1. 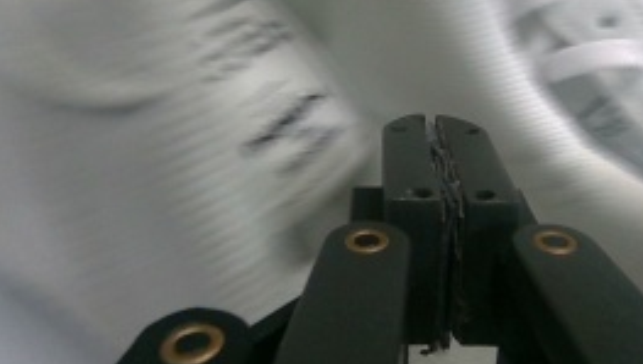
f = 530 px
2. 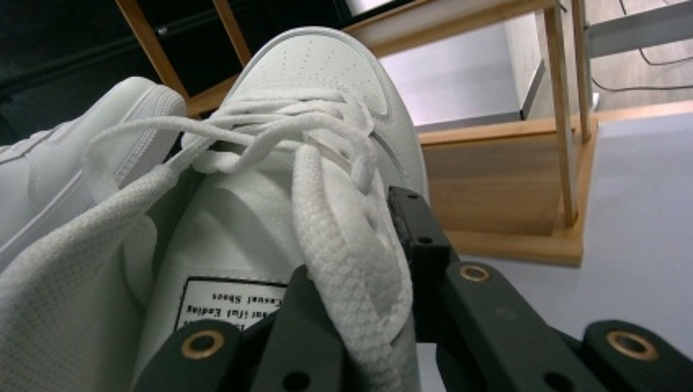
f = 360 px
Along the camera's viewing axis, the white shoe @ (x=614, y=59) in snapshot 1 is 139 mm out.
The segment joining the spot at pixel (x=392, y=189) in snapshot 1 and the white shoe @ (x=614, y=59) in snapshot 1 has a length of 95 mm.
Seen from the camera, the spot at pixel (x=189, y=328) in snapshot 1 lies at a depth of 66 mm.
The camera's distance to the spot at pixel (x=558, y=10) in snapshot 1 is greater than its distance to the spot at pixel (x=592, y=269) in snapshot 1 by 82 mm.
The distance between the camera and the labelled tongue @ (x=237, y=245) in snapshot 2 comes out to 99 mm.
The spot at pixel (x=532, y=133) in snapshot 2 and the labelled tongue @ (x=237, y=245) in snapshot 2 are 428 mm apart.
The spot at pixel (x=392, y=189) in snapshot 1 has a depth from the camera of 87 mm.
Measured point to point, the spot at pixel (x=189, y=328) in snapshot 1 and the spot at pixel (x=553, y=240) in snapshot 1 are 52 mm apart.
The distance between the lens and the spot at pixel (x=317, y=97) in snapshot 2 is 137 mm.
